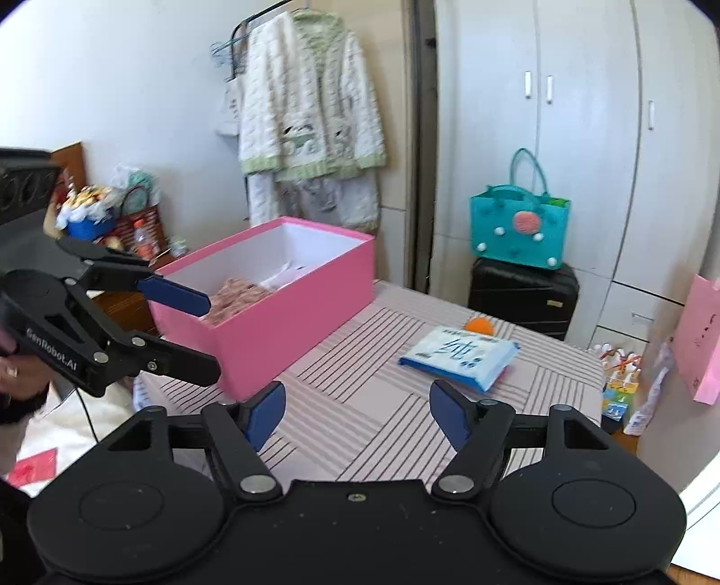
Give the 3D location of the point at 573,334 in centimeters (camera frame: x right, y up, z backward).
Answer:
(82.3, -8.2, -108.0)

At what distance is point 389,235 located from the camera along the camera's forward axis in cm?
147.4

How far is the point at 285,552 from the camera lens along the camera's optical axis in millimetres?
39

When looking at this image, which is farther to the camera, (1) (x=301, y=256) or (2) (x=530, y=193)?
(2) (x=530, y=193)

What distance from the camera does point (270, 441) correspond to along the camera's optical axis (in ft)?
1.041

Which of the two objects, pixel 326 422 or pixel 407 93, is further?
pixel 407 93

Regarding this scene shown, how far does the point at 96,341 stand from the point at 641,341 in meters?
1.425

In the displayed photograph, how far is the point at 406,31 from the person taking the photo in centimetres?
95.4

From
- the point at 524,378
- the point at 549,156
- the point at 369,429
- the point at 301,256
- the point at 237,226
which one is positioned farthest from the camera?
the point at 237,226

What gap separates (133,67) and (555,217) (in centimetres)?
167.5

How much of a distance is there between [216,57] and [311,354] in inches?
53.37

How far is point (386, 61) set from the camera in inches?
41.71

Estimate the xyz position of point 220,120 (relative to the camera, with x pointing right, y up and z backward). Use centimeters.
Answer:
(-63.7, 90.4, -130.1)

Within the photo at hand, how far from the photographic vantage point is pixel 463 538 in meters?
0.041

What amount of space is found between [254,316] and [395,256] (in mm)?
1233

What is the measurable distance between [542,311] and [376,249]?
2.798 ft

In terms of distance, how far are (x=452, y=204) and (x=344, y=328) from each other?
2.777ft

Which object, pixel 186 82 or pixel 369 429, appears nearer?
pixel 369 429

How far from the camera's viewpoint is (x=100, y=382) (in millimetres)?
109

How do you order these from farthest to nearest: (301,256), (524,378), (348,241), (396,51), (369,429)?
(396,51), (301,256), (348,241), (524,378), (369,429)

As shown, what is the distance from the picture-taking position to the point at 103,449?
0.183 ft

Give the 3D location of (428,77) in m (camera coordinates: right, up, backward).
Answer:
(0.282, 0.917, -1.052)

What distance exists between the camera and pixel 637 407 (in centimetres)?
86.4
